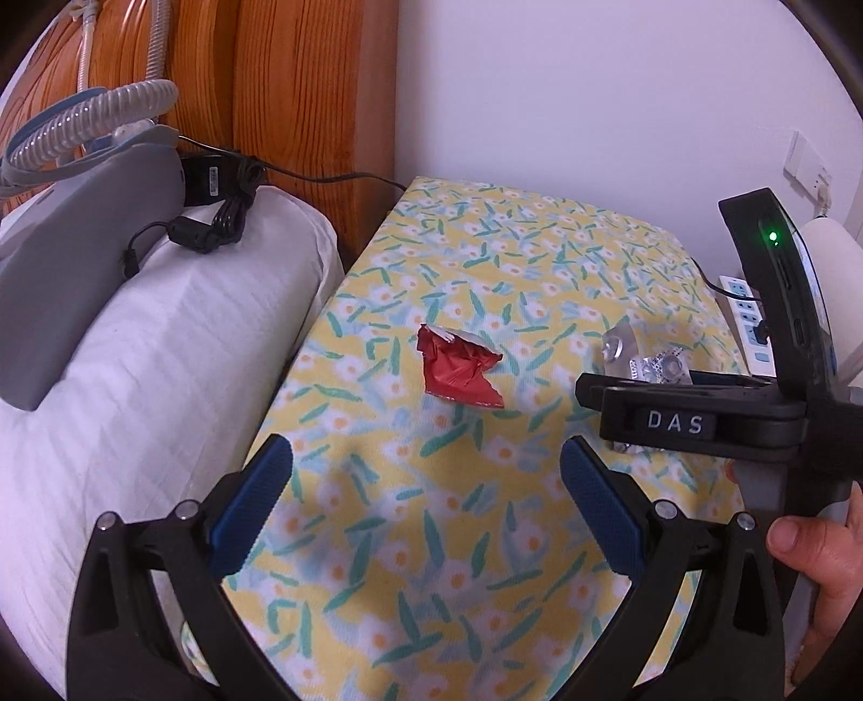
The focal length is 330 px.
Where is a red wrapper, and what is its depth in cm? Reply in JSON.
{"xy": [453, 363], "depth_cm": 16.6}
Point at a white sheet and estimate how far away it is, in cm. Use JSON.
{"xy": [157, 407], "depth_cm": 12.8}
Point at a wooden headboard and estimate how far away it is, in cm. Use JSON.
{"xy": [292, 83], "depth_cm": 21.2}
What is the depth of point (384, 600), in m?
0.114
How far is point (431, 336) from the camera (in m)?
0.166
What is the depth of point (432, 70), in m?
0.305
